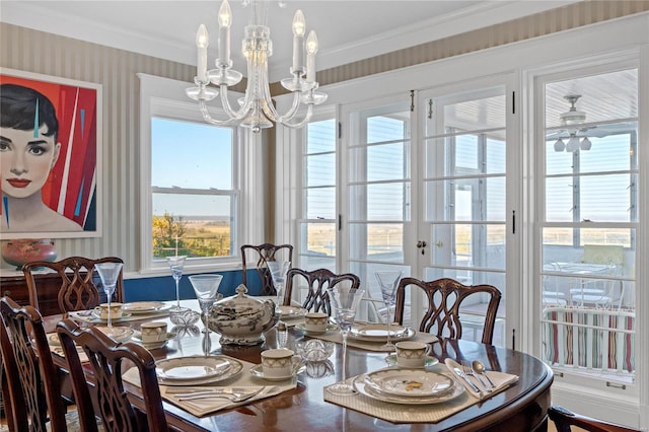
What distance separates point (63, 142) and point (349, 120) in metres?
2.10

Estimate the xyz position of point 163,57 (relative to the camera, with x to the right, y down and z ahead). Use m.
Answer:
(-1.25, -1.23, 4.14)

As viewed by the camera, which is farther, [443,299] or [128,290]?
[128,290]

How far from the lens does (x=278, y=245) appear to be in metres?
4.61

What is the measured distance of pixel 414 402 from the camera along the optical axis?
1265mm

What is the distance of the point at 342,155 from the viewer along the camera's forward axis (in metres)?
4.32

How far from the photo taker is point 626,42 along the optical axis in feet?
9.41

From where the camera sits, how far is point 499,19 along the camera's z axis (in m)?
3.34

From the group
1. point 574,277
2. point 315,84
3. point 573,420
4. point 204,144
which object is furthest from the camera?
point 204,144

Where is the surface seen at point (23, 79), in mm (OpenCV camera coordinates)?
(-1942, -881, 3449)

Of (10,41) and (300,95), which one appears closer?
(300,95)

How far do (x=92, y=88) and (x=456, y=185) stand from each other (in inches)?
103

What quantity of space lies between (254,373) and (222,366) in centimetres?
11

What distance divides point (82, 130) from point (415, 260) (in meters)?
2.51

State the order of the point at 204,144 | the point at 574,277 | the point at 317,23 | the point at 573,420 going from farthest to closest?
the point at 204,144 > the point at 317,23 > the point at 574,277 > the point at 573,420

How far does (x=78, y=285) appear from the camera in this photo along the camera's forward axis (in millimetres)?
2895

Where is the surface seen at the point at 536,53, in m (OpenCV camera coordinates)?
(1.27, -0.98, 3.21)

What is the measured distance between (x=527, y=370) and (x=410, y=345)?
0.35 m

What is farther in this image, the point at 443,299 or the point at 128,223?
the point at 128,223

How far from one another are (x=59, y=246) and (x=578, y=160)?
11.0 ft

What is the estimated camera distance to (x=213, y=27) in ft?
12.4

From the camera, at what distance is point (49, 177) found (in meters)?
3.55

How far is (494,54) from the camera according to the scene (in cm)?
338
